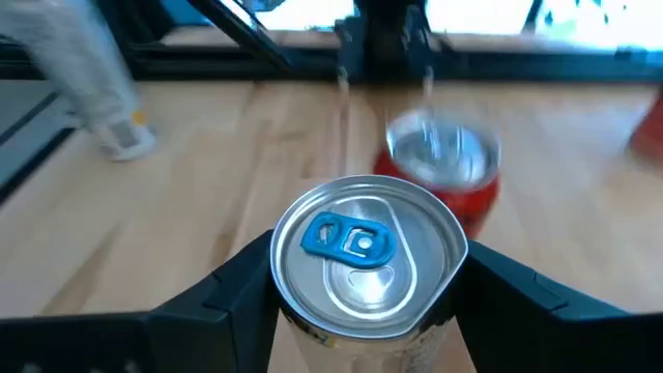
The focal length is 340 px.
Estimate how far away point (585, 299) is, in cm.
6.3
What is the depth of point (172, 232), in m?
0.285
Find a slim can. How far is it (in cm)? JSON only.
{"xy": [369, 248], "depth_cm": 9.1}
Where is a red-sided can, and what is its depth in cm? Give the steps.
Location: (440, 154)
Edge pixels: (387, 137), (496, 194)
Size in pixels = √((496 − 387)² + (194 − 137)²) = 123 px
Actual size ≈ 5.9 cm
Distance from the camera = focal length × actual size / size in pixels = 340 × 5.9 / 123 = 16.3 cm
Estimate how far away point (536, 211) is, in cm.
29.2
